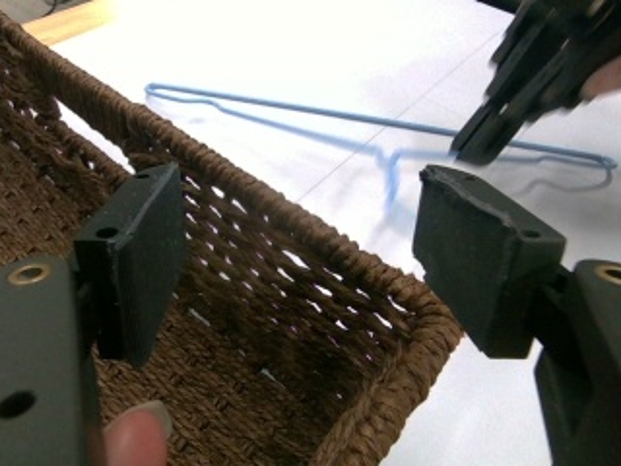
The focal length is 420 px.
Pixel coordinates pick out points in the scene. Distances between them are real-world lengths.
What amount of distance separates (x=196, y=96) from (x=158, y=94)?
3.3 cm

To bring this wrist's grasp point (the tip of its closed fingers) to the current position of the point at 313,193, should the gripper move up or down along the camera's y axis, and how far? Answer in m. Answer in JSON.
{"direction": "up", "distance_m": 0.024}

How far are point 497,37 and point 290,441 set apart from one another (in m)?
0.49

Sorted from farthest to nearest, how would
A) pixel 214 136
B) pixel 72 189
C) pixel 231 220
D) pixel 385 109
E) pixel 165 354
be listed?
pixel 385 109 > pixel 214 136 > pixel 72 189 > pixel 165 354 > pixel 231 220

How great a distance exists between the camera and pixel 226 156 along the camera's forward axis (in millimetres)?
319

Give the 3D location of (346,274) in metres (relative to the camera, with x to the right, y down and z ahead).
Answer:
(0.011, 0.013, 0.136)

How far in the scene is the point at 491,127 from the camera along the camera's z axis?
28.7cm

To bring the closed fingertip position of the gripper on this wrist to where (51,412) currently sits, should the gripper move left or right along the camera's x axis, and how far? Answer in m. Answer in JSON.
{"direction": "left", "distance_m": 0.025}

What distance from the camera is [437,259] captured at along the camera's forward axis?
0.354ft

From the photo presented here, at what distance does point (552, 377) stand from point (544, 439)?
18.1 cm

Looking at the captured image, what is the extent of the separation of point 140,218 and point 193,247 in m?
0.12

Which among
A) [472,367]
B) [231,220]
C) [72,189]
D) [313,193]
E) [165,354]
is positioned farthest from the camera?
[313,193]

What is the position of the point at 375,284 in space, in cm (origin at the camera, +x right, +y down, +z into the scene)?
(1.9, 1.6, 13.0)

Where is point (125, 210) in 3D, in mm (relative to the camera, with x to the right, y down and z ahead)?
(-38, -5, 84)

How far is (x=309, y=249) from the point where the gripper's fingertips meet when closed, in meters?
0.04

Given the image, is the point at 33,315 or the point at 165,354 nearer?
the point at 33,315

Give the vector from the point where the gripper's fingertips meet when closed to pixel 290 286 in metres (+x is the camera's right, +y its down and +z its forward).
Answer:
(-0.003, 0.025, 0.052)

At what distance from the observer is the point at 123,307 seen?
7.7 centimetres

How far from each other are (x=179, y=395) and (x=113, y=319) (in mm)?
146

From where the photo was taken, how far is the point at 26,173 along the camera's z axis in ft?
0.90

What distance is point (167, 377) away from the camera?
0.21 m

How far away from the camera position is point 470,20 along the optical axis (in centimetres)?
52.0

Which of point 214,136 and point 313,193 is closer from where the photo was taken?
point 313,193

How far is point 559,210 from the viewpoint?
33.3cm

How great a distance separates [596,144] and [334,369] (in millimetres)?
354

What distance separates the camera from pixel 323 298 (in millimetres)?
151

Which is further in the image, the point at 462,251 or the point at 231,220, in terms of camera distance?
the point at 231,220
